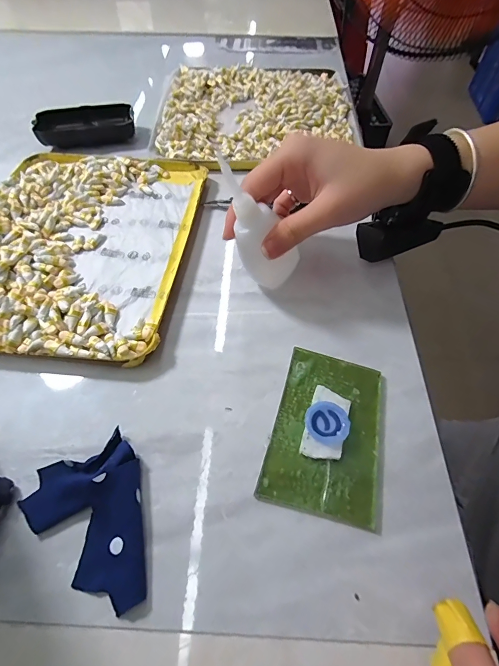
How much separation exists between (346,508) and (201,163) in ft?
1.151

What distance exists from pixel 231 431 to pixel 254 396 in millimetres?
29

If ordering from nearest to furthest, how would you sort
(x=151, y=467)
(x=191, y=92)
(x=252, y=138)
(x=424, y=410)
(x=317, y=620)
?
(x=317, y=620)
(x=151, y=467)
(x=424, y=410)
(x=252, y=138)
(x=191, y=92)

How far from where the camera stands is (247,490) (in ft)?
0.698

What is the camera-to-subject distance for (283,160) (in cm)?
23.9

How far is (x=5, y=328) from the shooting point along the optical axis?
25.9cm

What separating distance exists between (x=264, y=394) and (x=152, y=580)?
12.3 centimetres

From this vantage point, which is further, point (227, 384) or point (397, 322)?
point (397, 322)

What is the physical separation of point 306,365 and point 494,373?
1.104 meters

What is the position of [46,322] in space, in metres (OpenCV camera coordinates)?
(-0.151, -0.008, 0.264)

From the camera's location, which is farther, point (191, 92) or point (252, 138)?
point (191, 92)

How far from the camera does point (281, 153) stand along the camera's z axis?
238 mm

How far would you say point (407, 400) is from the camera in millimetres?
245

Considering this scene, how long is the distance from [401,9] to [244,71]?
36.1cm

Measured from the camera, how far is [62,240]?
324 millimetres

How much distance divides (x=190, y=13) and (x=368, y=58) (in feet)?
1.373

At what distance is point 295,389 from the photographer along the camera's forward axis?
245mm

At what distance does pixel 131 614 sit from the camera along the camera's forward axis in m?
0.178

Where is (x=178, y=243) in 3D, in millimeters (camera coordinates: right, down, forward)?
(-65, -81, 325)

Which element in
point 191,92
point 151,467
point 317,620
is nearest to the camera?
point 317,620

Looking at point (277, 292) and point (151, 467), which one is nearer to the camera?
point (151, 467)

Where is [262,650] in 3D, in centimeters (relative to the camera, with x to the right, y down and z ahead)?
(0.6, 15.6, 17.4)

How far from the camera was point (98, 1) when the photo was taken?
0.745 metres
